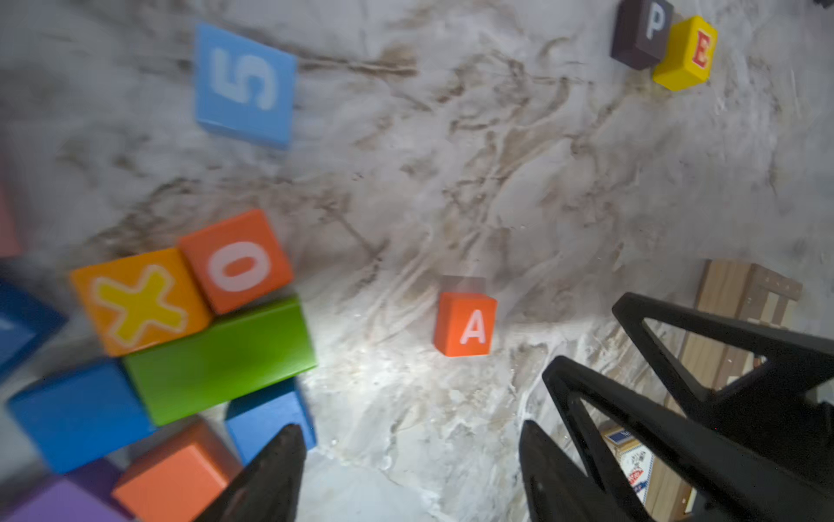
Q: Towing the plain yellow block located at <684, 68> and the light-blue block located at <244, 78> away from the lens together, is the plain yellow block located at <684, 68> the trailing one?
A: no
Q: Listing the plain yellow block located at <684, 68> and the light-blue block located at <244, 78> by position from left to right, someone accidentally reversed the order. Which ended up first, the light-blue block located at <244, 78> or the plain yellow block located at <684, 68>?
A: the plain yellow block
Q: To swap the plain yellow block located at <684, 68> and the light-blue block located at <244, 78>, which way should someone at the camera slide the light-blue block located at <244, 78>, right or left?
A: right
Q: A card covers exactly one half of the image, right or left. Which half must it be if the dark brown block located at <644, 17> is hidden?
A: right
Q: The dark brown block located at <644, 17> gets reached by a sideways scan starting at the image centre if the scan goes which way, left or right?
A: right
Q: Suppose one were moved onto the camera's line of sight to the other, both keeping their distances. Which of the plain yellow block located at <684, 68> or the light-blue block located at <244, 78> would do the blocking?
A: the light-blue block
